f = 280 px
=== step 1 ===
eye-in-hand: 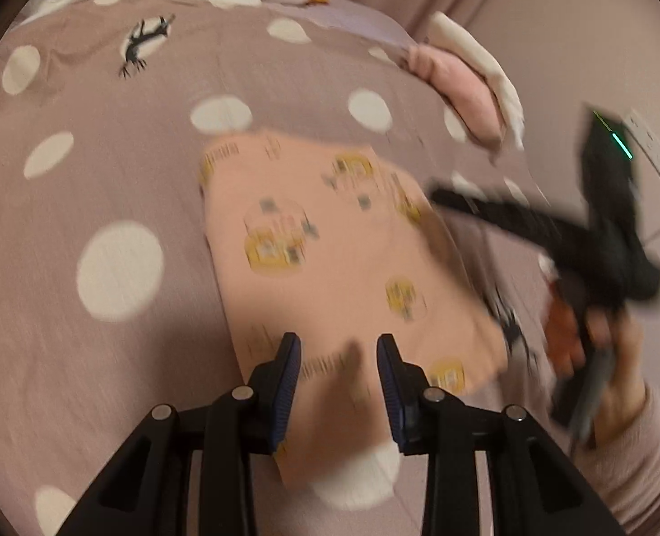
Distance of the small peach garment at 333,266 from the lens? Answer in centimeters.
17.0cm
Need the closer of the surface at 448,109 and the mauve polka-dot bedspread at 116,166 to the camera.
the mauve polka-dot bedspread at 116,166
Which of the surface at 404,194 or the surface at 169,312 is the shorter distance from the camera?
the surface at 169,312
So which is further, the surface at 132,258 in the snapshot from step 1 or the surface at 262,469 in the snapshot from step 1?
the surface at 132,258 in the snapshot from step 1
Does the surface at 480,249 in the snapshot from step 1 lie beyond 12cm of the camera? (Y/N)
Y
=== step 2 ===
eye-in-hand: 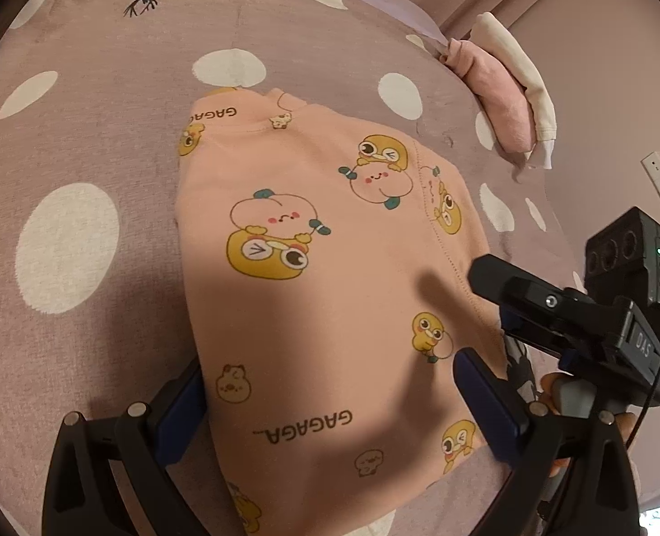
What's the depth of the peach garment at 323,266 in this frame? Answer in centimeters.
11.8cm
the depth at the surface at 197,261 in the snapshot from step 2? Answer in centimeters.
10.0cm
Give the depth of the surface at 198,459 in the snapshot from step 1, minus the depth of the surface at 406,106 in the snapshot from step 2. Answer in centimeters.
-17.5cm
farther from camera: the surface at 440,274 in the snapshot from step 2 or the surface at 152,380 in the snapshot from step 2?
the surface at 440,274 in the snapshot from step 2
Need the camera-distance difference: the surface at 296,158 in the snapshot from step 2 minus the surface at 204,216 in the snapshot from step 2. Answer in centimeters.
2.8cm
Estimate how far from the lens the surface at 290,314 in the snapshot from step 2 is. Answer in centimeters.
10.2cm
